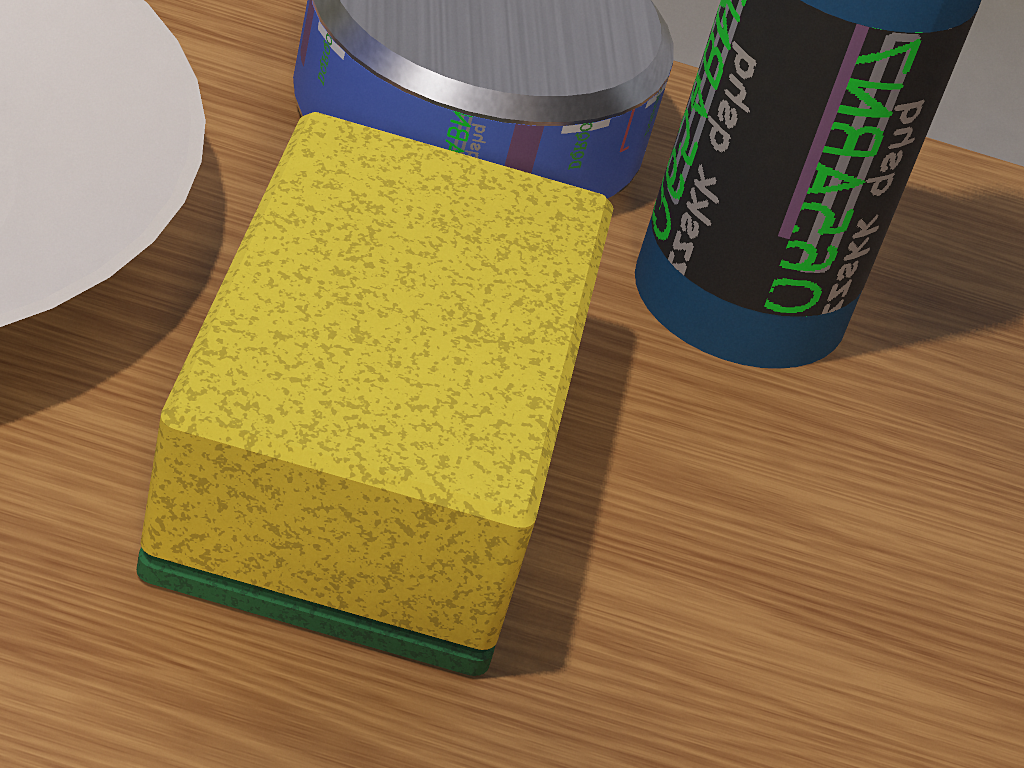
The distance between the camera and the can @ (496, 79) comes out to 19.1 inches.
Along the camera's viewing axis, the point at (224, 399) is 15.0 inches out.
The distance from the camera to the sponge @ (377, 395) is 15.4 inches.
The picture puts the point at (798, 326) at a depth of 19.0 inches.
